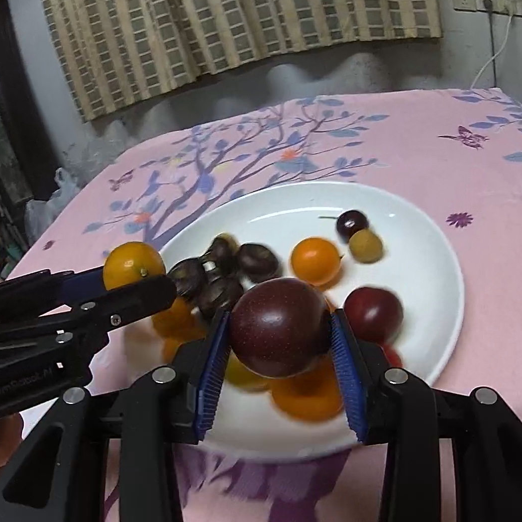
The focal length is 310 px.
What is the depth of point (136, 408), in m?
0.062
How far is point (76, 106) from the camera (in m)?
1.039
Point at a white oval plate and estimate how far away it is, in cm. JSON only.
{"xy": [420, 268], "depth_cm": 21.7}
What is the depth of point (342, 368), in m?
0.093
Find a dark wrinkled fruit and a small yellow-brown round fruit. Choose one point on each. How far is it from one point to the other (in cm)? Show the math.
Dark wrinkled fruit: at (258, 263), depth ≈ 24.5 cm
Small yellow-brown round fruit: at (364, 244), depth ≈ 23.8 cm
Gap in the image plane ≈ 8.5 cm
Depth gap = 24.5 - 23.8 = 0.7 cm
Total distance = √(gap in the image plane² + depth gap²) = √(8.5² + 0.7²) = 8.5 cm
